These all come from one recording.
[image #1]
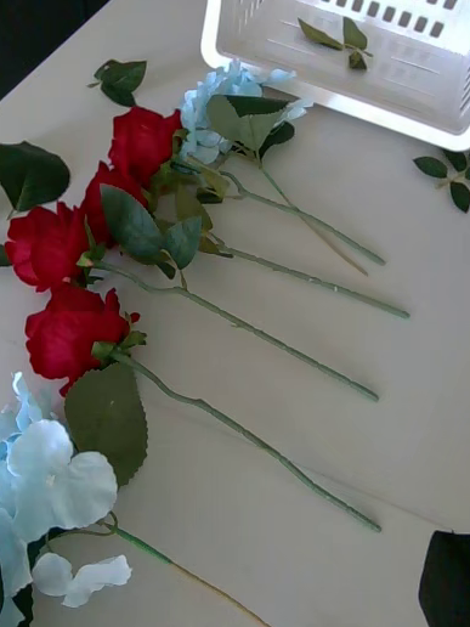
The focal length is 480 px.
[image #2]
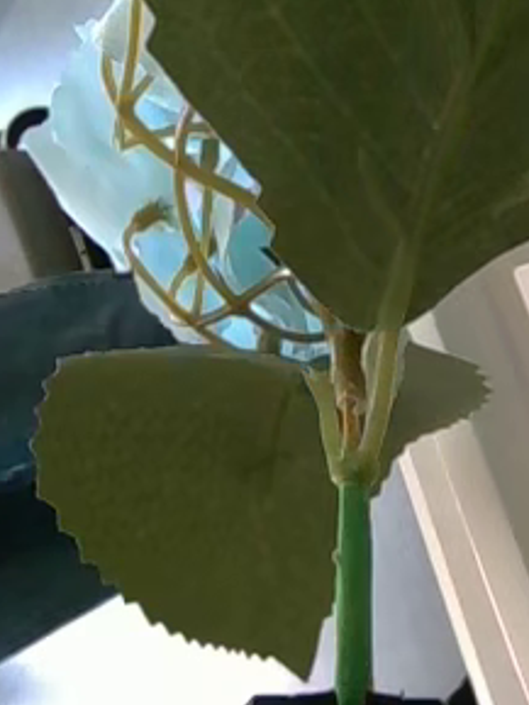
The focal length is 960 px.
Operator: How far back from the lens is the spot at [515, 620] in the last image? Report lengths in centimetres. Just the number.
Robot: 22.3
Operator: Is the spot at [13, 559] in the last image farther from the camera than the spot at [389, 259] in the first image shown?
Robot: Yes
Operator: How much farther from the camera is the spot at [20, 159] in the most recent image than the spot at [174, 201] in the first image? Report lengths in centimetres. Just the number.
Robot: 88.3
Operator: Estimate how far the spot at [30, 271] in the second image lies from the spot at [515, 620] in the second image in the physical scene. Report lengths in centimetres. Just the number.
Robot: 117.6
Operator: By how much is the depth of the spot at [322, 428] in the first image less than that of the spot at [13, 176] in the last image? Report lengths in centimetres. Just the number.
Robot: 96.0
